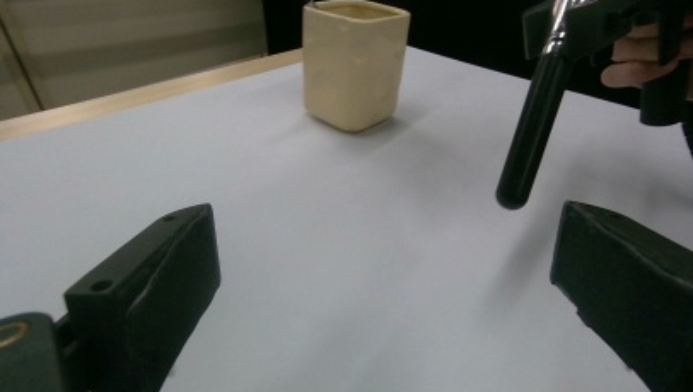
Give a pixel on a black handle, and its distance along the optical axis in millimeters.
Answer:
[529, 125], 181 millimeters

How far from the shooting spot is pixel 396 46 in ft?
1.130

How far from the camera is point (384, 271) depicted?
0.233 m

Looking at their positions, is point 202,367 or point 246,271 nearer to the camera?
point 202,367

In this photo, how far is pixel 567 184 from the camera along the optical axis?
0.328m

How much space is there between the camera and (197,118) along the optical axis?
37.6 cm

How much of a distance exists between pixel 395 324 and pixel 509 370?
61 mm

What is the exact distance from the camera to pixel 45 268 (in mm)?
216

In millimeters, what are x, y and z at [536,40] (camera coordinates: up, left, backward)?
(80, -97, -187)

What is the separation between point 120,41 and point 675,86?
1.526 meters

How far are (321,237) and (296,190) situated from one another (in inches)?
2.24

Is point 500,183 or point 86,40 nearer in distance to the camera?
point 500,183

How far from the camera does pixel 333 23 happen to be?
31.3cm

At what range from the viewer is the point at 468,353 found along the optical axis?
193 millimetres

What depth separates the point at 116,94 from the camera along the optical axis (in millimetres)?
455

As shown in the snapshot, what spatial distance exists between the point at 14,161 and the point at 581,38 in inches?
15.70

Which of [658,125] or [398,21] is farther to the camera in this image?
[398,21]

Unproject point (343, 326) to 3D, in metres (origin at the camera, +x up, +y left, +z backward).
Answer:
(-0.071, 0.001, -0.201)
